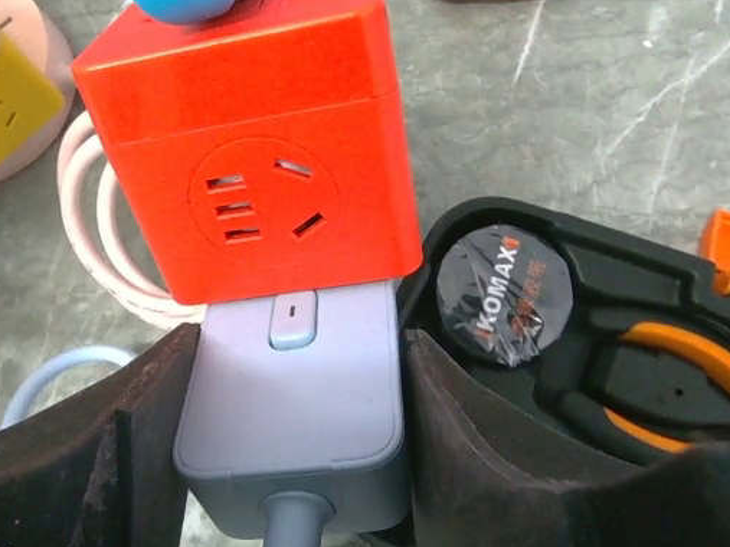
The surface at (425, 85) appears at a camera distance of 295 millimetres.
Measured from the camera, the farther of the surface at (592, 292) and the surface at (388, 398) is the surface at (592, 292).
The straight-line distance between the surface at (229, 421) and the surface at (388, 398) is 30 millimetres.
The surface at (264, 13) and the surface at (385, 338) are 66 millimetres apart.
Between the surface at (460, 400) and the surface at (385, 338), the one more in the foreground is the surface at (460, 400).
Measured in 3D, the distance from the surface at (592, 292) to the surface at (425, 85) is 122 millimetres.
The distance between the lens and the surface at (264, 13) is 109 millimetres.
The surface at (229, 421) appears at a camera distance of 117 millimetres.
